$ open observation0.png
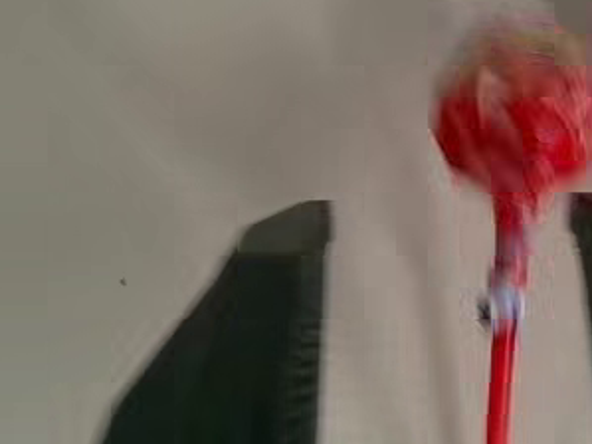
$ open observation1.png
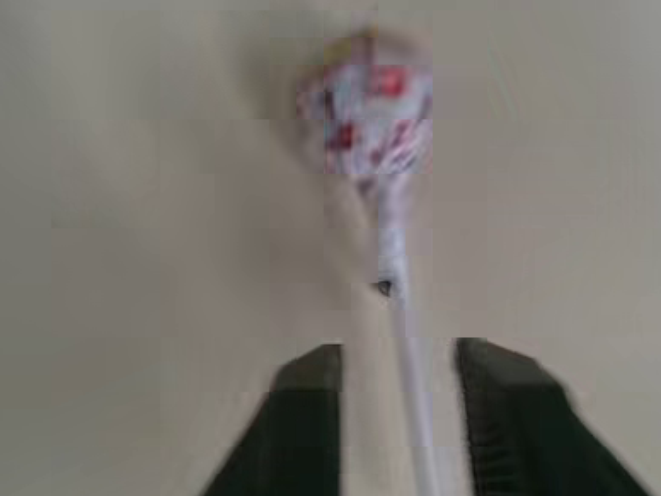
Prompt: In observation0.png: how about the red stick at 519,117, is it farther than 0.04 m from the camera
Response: yes

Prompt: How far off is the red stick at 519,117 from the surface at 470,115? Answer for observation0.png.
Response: 0.009 m

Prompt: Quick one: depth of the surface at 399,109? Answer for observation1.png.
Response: 0.113 m

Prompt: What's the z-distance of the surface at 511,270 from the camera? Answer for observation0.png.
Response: 0.115 m

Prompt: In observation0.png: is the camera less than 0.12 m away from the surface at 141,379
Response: yes

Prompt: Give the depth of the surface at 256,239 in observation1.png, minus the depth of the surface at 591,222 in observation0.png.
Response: 0.036 m

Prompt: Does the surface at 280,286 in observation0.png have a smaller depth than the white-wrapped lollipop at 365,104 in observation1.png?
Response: yes

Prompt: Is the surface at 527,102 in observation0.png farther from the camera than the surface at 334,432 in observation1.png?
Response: yes

